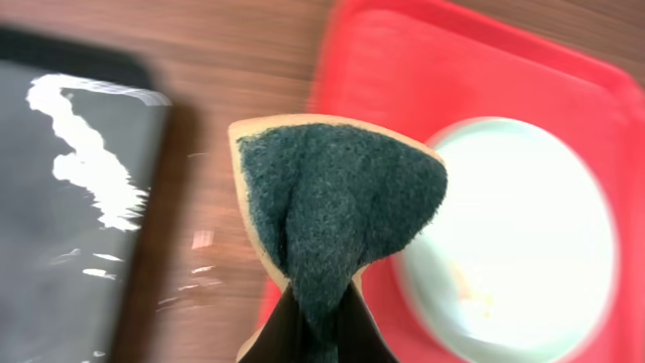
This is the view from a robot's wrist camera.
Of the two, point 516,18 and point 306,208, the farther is point 516,18.
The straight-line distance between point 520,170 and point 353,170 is 9.5 inches.
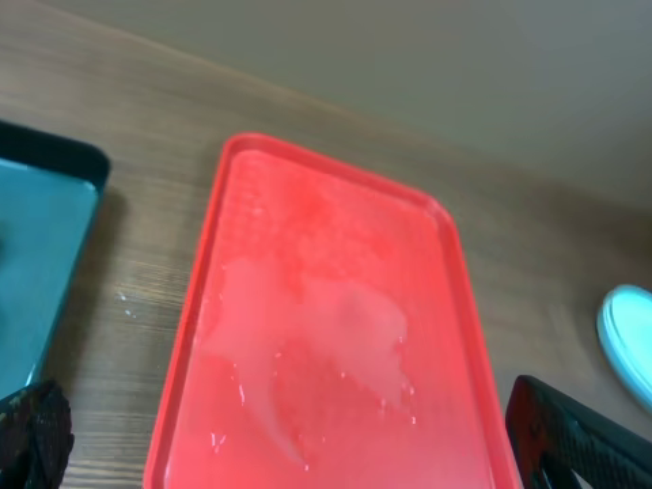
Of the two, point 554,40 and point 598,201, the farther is point 598,201.
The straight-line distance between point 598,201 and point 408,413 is 25.8 inches.
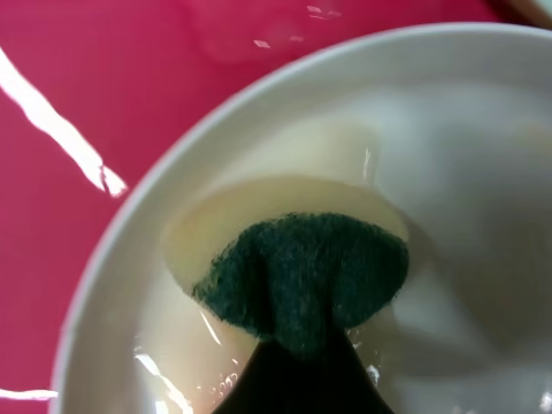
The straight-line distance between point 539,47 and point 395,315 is 2.9 inches.
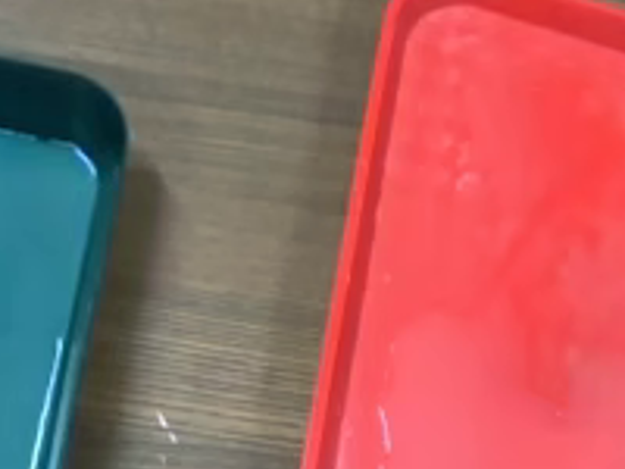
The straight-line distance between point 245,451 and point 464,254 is 4.8 inches.
